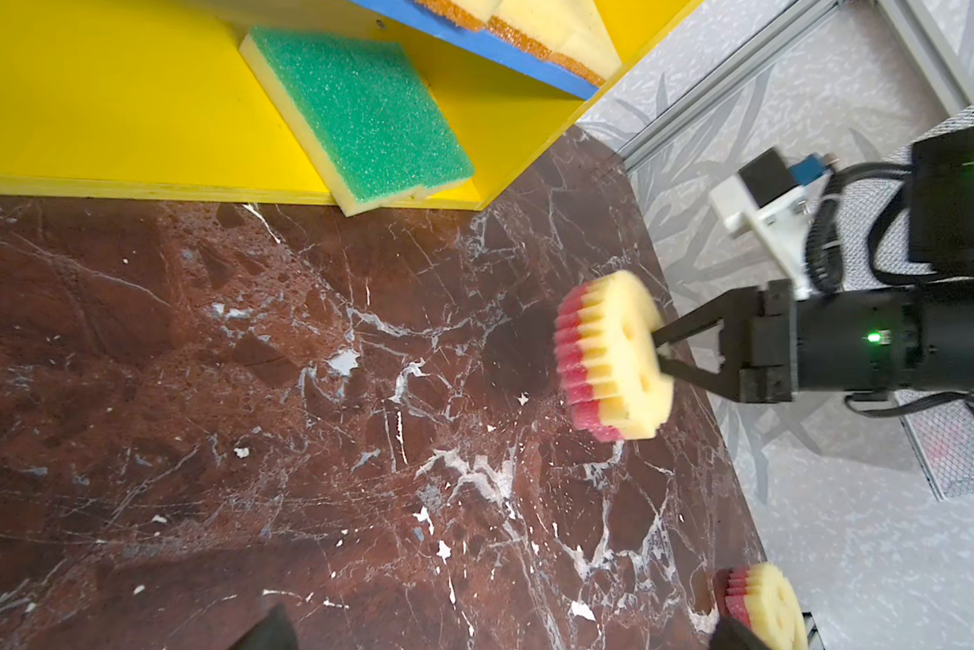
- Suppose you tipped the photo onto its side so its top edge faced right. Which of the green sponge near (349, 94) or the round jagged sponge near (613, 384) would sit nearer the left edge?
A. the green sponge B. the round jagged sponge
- B
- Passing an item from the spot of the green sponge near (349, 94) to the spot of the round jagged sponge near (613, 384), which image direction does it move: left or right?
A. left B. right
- B
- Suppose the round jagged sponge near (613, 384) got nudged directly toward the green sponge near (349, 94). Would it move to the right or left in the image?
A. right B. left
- B
